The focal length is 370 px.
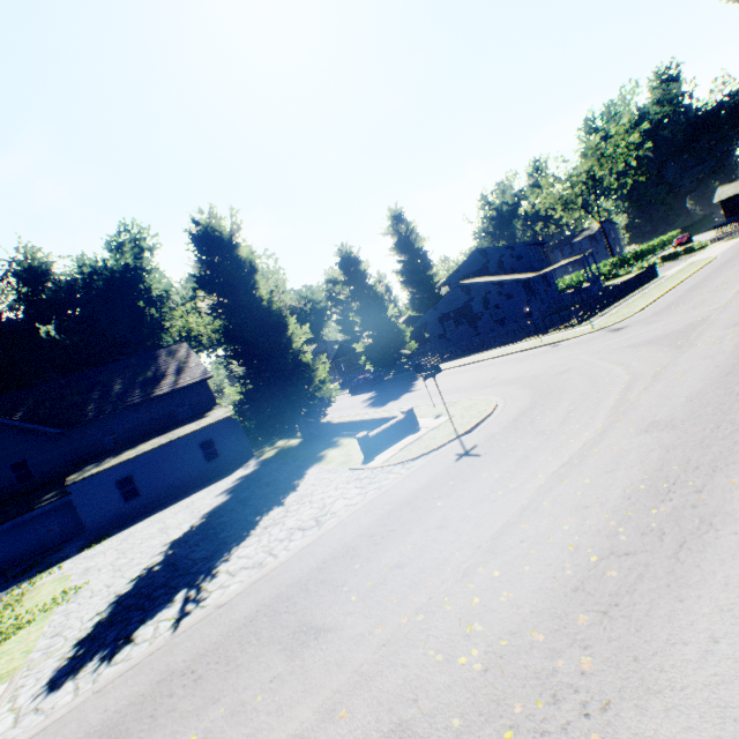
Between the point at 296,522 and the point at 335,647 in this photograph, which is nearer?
the point at 335,647

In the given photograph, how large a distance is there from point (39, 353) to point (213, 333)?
48.4ft

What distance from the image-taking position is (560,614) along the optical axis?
15.2ft

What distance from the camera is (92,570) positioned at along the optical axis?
1494 centimetres

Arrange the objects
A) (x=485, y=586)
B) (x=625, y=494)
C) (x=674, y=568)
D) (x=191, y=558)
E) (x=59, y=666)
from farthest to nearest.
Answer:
1. (x=191, y=558)
2. (x=59, y=666)
3. (x=625, y=494)
4. (x=485, y=586)
5. (x=674, y=568)

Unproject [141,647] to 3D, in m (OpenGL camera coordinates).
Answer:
(-4.81, -5.86, -7.80)

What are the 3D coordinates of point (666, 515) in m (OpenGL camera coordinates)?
(4.44, -2.18, -5.52)

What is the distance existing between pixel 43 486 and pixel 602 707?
103ft

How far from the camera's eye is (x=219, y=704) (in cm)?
543

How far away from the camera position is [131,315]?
37.1 meters

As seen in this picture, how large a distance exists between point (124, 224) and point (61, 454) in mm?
24346

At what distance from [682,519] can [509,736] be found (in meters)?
3.88

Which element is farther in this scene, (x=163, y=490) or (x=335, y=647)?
(x=163, y=490)

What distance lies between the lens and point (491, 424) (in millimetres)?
12719

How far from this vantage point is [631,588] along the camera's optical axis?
4.60 m

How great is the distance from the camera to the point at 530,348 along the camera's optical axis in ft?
77.9

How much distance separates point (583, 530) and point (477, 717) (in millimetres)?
3250

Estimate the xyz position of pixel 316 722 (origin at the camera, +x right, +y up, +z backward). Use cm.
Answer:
(-65, -434, -455)

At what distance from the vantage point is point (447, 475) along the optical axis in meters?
10.0

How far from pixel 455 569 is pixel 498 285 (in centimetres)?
3260

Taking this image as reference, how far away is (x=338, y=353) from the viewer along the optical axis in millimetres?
62312

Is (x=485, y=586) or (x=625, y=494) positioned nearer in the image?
(x=485, y=586)

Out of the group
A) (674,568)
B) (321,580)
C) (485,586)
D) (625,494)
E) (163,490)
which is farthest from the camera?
(163,490)
